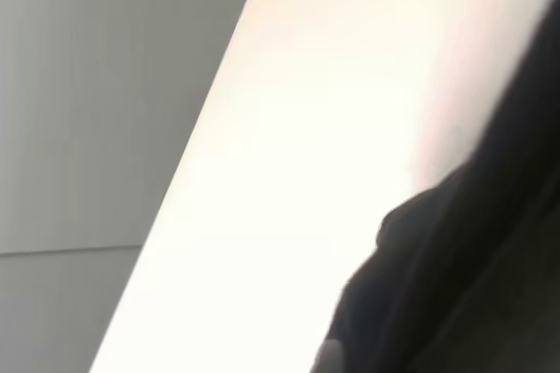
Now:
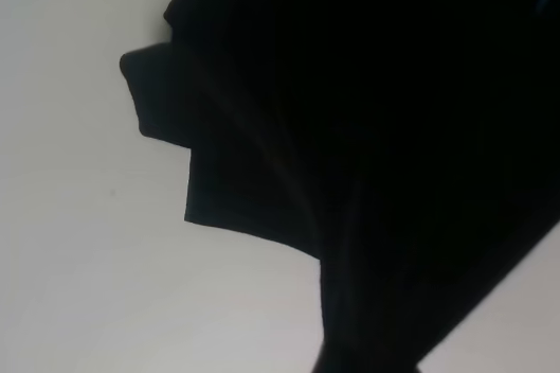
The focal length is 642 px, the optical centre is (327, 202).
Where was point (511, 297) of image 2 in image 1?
out of view
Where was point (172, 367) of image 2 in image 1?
out of view
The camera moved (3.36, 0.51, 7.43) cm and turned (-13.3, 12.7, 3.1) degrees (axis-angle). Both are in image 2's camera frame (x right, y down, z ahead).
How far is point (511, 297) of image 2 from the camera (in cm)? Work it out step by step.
In image 1: out of view, so can't triangulate
Depth ~ 30.9 cm
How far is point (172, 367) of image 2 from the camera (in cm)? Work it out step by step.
In image 1: out of view, so can't triangulate
Depth ~ 37.2 cm
